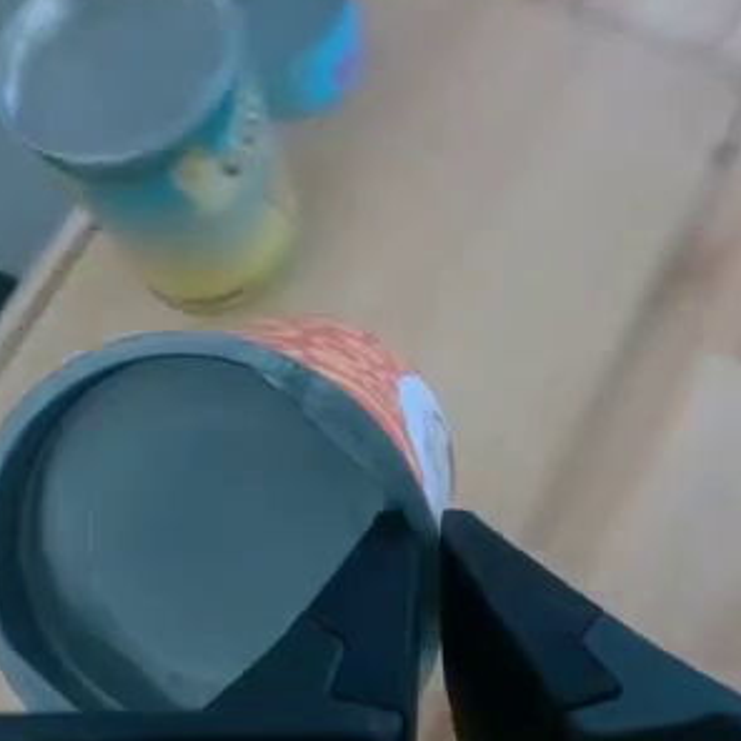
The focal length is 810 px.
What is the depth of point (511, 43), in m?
0.312
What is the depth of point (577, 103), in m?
0.301
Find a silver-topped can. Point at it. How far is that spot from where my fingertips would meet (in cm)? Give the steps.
Where the fingertips would meet: pixel (426, 550), depth ≈ 11.0 cm
Silver-topped can: pixel (123, 86), depth ≈ 20.8 cm
Ahead = object depth - fingertip depth = 20.8 - 11.0 = 9.8 cm
Right of the fingertips ≈ -6.9 cm
Down from the fingertips ≈ -10.2 cm
Total distance = √(ahead² + right² + down²) = √(9.8² + (-6.9)² + (-10.2)²) = 15.7 cm
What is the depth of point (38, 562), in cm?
12.2
